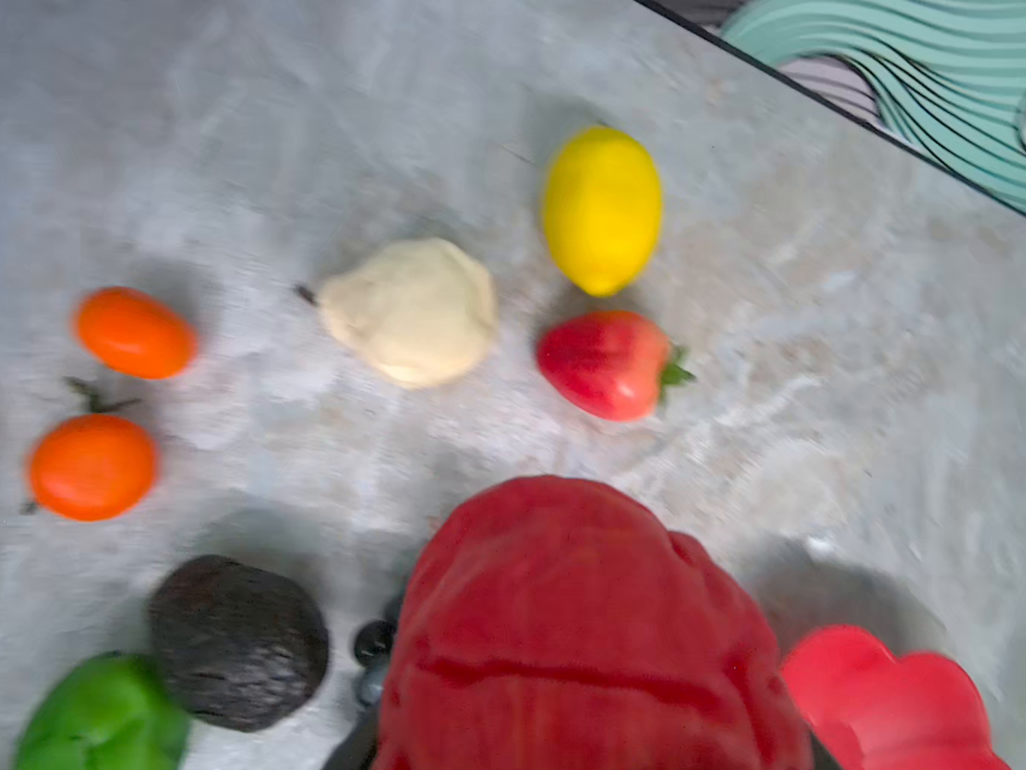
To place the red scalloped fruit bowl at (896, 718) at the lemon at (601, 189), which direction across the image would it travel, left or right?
left
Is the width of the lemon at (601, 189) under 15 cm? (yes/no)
yes
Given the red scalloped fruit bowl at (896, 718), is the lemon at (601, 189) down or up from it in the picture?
up
